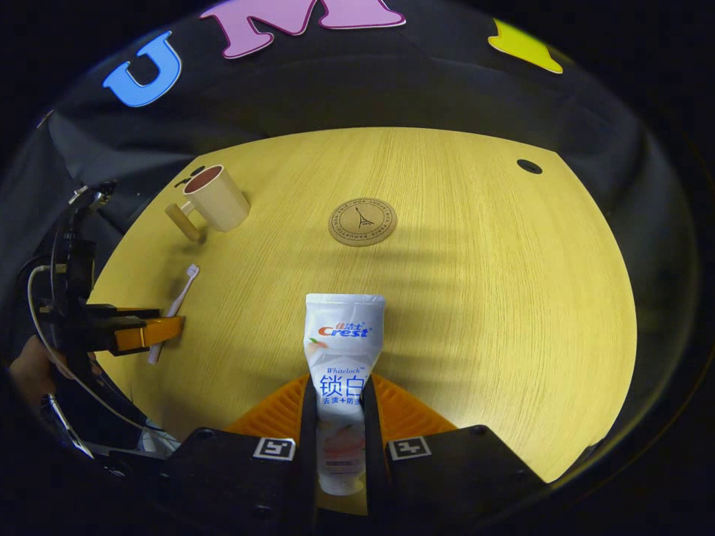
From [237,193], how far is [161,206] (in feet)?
1.324

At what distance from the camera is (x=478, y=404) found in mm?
173

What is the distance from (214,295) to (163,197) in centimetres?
54.5

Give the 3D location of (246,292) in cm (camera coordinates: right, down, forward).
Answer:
(-14.0, 3.5, 28.0)

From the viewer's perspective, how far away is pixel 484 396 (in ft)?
0.577

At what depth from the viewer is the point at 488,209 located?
30.5cm

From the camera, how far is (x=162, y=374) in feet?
0.726

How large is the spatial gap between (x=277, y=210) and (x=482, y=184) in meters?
0.345

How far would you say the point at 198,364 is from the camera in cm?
22.8

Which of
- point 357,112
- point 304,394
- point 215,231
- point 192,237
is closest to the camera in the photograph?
point 304,394

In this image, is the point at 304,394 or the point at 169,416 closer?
the point at 304,394

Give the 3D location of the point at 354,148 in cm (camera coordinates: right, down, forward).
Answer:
(-0.2, -29.0, 45.4)

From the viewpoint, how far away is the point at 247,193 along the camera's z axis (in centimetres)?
41.4

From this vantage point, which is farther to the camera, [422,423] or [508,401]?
[508,401]

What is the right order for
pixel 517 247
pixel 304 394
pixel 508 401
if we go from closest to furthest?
pixel 304 394, pixel 508 401, pixel 517 247

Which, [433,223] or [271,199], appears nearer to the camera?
[433,223]

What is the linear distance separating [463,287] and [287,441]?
9.27 inches

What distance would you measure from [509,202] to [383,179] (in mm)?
212

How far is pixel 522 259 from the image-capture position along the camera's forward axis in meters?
0.252

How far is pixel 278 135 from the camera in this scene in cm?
54.8

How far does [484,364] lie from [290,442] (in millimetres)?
203

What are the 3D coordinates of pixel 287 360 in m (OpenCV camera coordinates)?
(-0.071, 0.110, 0.225)

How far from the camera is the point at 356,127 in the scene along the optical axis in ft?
1.652
